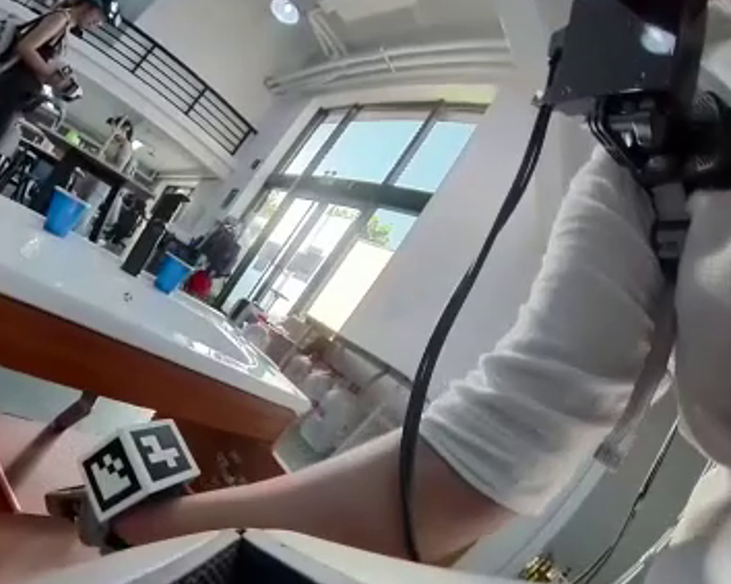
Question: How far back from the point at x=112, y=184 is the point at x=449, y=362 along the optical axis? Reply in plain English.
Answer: The point at x=449, y=362 is more remote from the camera than the point at x=112, y=184 by 4.1 feet.

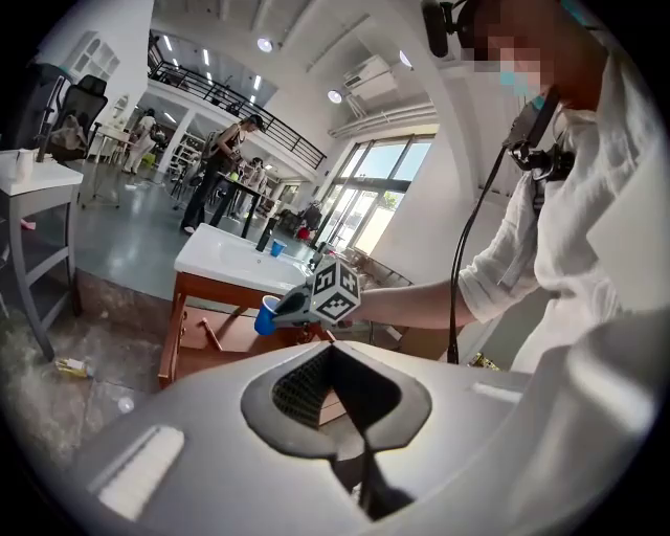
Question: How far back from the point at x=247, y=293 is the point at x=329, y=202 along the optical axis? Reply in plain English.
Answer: The point at x=329, y=202 is more remote from the camera than the point at x=247, y=293 by 15.3 feet.

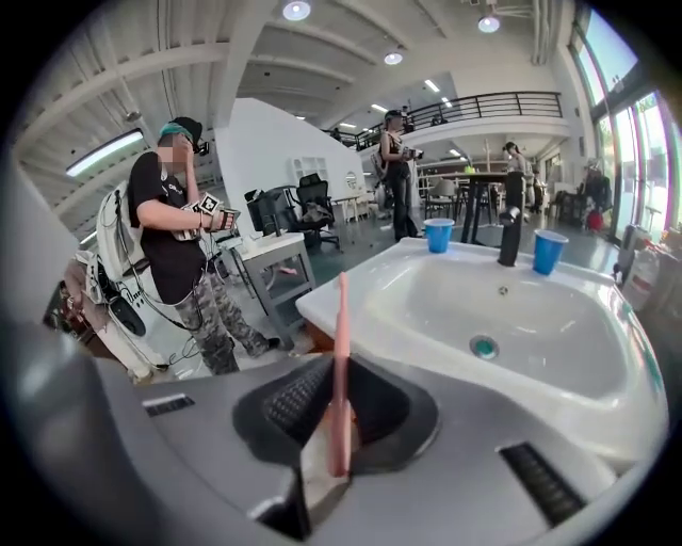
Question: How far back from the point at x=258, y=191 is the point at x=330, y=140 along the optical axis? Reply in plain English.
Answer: The point at x=330, y=140 is more remote from the camera than the point at x=258, y=191 by 4.5 feet.

